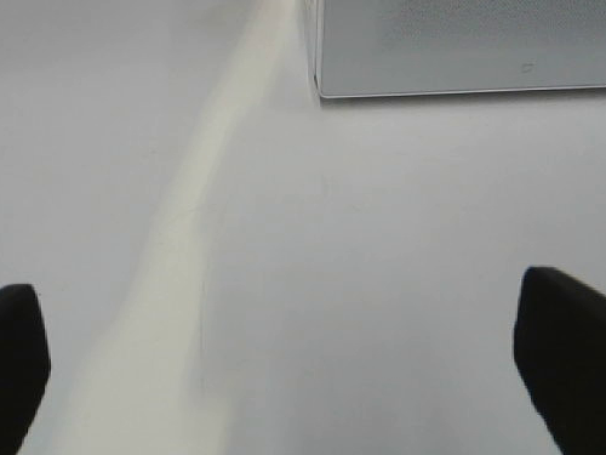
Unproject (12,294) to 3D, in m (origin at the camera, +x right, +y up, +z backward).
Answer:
(-0.054, -0.012, -0.111)

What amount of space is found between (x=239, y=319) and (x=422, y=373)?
4.85 inches

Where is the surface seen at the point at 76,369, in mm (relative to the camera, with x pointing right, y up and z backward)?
(-144, -90, -384)

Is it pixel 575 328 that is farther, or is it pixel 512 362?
pixel 512 362

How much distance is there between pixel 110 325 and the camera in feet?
1.322

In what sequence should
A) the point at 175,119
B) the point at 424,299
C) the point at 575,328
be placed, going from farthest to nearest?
the point at 175,119, the point at 424,299, the point at 575,328

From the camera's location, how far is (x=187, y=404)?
1.217ft

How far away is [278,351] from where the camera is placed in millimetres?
394

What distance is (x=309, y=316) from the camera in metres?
0.409

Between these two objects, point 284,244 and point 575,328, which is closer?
point 575,328

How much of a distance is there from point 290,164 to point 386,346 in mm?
175

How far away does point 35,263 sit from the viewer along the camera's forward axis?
0.433 meters

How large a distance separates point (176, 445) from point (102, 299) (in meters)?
0.118

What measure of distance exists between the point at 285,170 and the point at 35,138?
0.221 metres

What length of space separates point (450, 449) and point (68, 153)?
1.218ft

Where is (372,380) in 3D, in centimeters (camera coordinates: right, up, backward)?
(4.3, -9.5, -38.2)

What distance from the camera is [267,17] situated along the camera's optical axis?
62.6 centimetres

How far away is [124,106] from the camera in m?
0.539

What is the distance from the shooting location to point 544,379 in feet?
0.376

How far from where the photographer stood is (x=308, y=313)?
411 mm

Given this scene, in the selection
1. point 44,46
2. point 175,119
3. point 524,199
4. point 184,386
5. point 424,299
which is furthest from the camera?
point 44,46

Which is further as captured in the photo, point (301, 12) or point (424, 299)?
point (301, 12)

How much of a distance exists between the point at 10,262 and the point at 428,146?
34.1 cm
